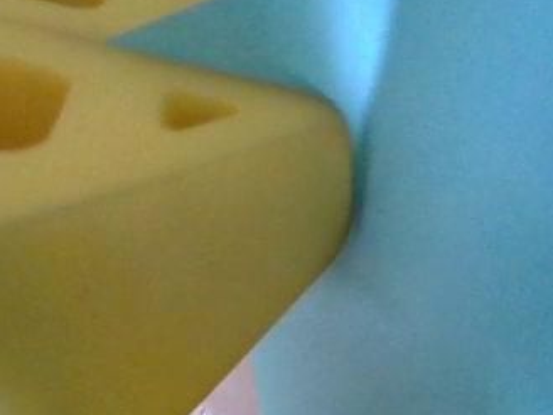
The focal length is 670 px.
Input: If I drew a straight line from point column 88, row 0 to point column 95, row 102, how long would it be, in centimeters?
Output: 2.3 centimeters.
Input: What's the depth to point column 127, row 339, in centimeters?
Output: 4.6 centimeters.
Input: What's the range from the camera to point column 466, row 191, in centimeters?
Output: 5.6 centimeters.
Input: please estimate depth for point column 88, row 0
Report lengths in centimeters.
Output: 6.6 centimeters.
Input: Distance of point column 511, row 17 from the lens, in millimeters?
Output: 50 millimeters.
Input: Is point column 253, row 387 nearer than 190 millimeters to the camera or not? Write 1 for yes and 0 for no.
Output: 1
